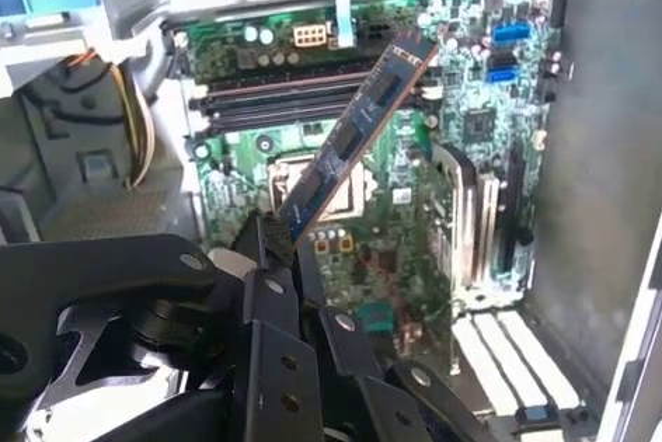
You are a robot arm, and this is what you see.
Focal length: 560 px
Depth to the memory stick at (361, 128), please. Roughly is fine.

0.14 metres

